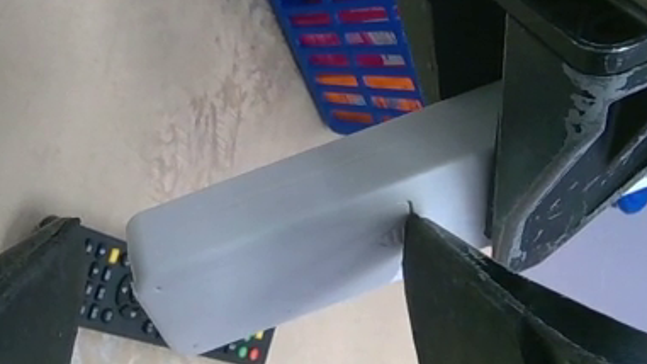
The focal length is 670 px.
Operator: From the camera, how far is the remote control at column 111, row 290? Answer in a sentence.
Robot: The depth is 338 mm.
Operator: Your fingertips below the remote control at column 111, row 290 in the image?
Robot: No.
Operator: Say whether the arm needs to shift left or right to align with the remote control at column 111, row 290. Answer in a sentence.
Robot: Pretty sure it's left.
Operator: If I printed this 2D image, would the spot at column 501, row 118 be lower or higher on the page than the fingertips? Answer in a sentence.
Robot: In the 2D image, the spot at column 501, row 118 appears higher than the fingertips.
